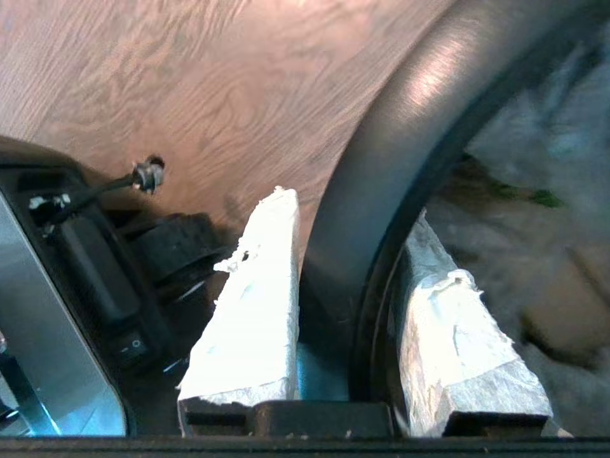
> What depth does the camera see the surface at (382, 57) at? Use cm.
Around 44.7 cm.
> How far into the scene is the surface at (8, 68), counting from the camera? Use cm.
65.2 cm or so.
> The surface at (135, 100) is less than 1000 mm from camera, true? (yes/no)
Yes.
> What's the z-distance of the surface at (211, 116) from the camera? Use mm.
Approximately 532 mm.
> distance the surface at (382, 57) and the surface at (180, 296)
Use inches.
13.7 in or so.
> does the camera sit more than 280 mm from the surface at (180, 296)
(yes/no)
Yes.
